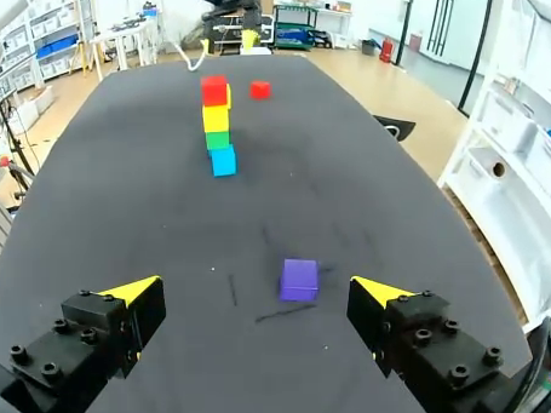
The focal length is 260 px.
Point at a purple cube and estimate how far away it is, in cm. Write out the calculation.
Pixel: (300, 277)
Edge pixels: (280, 279), (319, 282)
Size in pixels = √((319 - 280)² + (282 - 279)²) = 39 px
Physical size ≈ 3.3 cm
Depth = focal length × physical size / size in pixels = 260 × 3.3 / 39 = 22.0 cm
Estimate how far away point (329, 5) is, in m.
3.297
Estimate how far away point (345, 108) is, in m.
0.506
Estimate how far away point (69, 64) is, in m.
3.191
